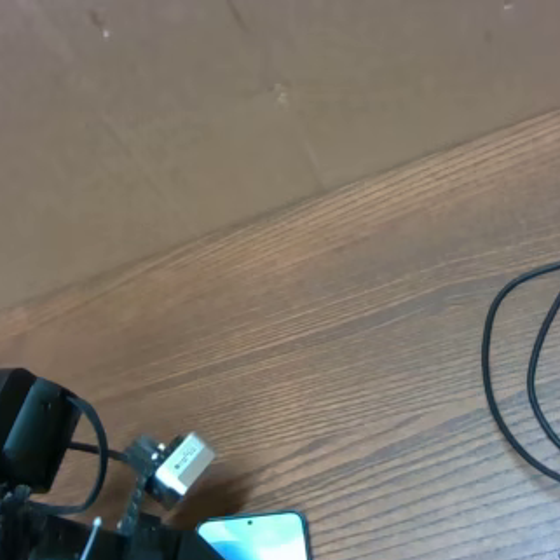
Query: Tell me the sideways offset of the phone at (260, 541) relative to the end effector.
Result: Best guess: 3.2 cm to the left.
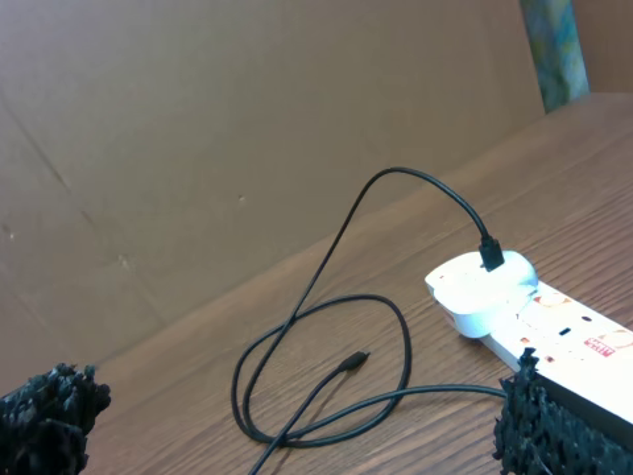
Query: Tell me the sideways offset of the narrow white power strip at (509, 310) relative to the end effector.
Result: Best guess: 14.5 cm to the right.
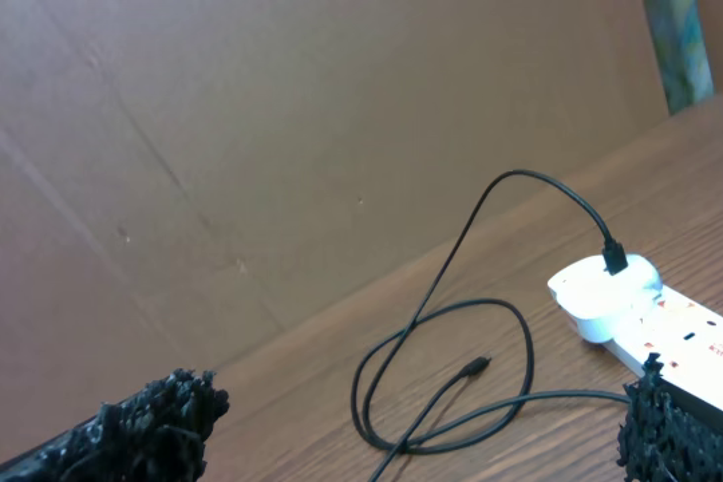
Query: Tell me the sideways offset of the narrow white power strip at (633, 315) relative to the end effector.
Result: Best guess: 14.5 cm to the right.
